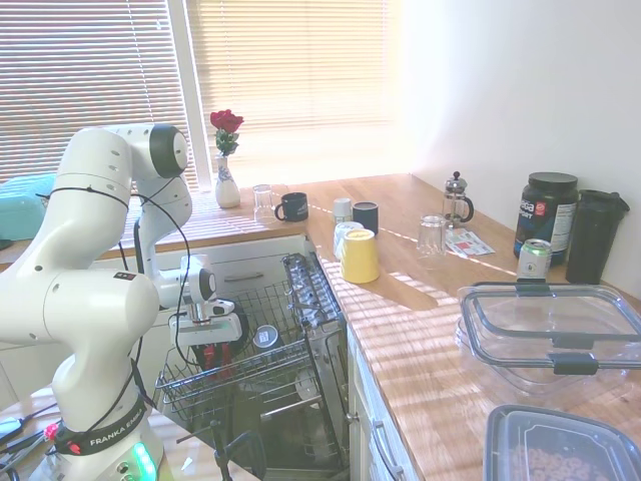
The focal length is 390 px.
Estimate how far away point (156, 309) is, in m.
0.99
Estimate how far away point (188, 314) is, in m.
1.09
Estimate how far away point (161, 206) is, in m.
0.86
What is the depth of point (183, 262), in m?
1.08
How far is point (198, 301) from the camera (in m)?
1.02
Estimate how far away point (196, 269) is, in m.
1.01
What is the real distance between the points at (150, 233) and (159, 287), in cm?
14.9
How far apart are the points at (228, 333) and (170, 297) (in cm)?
20.6
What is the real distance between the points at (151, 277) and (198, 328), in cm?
23.2
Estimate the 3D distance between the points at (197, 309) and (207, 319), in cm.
4.4
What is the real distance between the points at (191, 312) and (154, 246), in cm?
25.0
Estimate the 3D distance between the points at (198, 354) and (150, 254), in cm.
35.4
